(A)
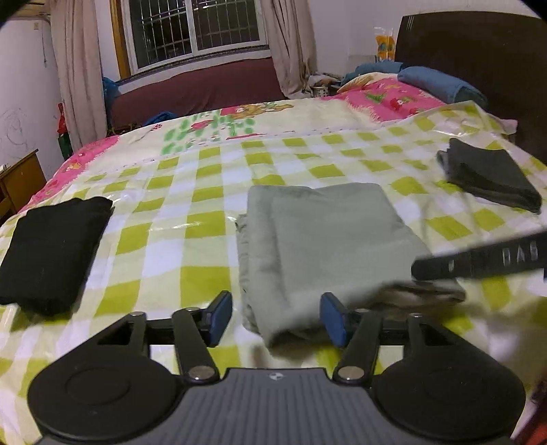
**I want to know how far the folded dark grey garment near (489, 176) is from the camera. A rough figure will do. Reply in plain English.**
Approximately 0.34 m.

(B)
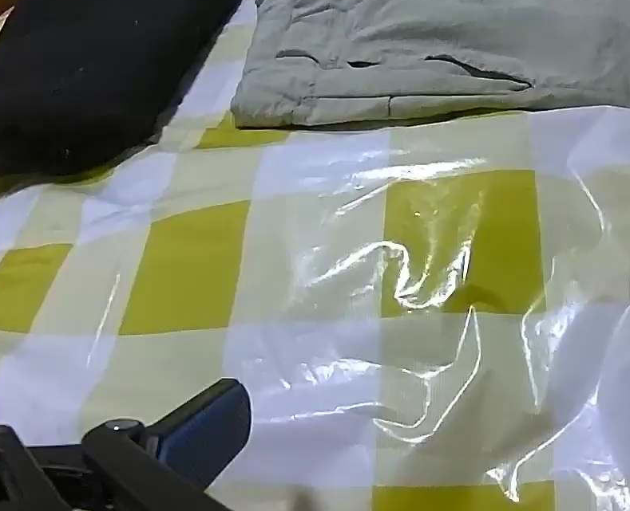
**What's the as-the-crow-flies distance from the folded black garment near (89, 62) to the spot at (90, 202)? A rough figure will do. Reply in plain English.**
About 0.11 m, straight-line.

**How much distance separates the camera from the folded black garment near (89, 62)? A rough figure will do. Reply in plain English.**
It's 0.36 m away.

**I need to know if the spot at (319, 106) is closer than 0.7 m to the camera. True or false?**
true

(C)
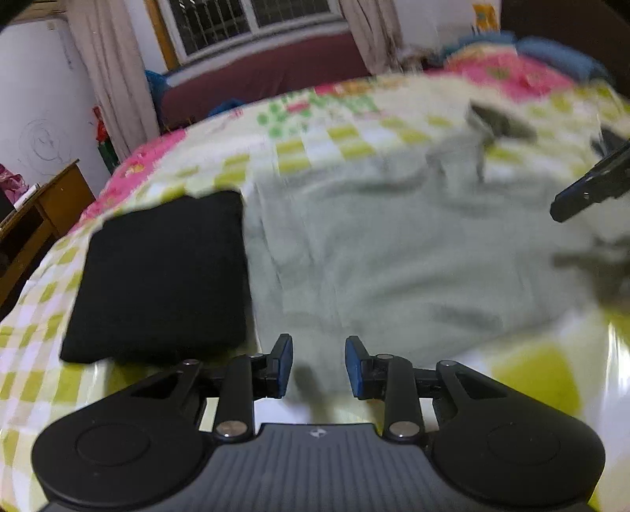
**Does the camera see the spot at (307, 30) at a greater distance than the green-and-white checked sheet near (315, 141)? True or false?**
true

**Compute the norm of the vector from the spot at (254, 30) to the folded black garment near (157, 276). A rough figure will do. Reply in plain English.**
About 2.42 m apart.

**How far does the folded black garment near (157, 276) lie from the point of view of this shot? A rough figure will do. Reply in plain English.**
Approximately 0.25 m.

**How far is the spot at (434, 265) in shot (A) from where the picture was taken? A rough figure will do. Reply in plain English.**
0.14 m, roughly.

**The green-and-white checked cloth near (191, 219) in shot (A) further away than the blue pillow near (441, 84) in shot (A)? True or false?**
false

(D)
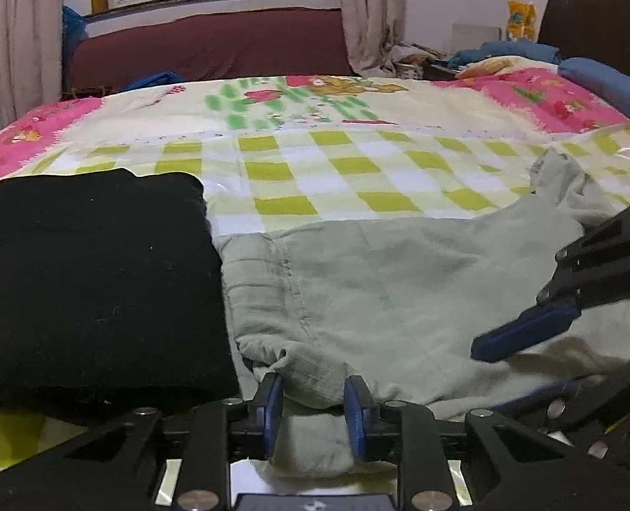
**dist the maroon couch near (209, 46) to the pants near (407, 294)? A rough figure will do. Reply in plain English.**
I get 2.11 m.

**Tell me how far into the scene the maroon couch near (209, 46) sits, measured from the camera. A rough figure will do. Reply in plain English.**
I'd say 1.88 m.

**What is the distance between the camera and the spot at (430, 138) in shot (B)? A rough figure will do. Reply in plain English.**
0.24 m or so.

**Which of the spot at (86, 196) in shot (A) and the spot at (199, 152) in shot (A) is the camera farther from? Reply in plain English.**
That would be the spot at (199, 152) in shot (A).

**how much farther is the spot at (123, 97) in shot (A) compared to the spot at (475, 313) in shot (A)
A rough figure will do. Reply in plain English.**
Roughly 1.59 m.

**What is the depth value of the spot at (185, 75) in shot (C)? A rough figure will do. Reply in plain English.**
Estimated at 1.77 m.

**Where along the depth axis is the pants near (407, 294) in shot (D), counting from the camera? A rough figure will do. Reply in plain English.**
About 0.24 m from the camera.

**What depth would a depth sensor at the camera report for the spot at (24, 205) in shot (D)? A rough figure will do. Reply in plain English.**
The camera is 0.25 m from the spot at (24, 205) in shot (D).

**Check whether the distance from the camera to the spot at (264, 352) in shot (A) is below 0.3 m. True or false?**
true

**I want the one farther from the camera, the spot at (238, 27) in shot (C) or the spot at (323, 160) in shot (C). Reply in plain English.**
I think the spot at (238, 27) in shot (C).

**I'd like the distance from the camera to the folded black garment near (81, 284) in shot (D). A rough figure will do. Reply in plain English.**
The folded black garment near (81, 284) in shot (D) sits about 0.20 m away.

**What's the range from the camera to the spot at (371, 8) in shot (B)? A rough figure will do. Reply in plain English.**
Estimated at 0.37 m.

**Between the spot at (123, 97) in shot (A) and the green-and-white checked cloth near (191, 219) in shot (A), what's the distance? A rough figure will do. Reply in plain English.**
It's about 2.28 m.

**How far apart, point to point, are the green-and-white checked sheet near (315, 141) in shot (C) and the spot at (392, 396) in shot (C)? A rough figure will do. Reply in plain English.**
roughly 0.56 m

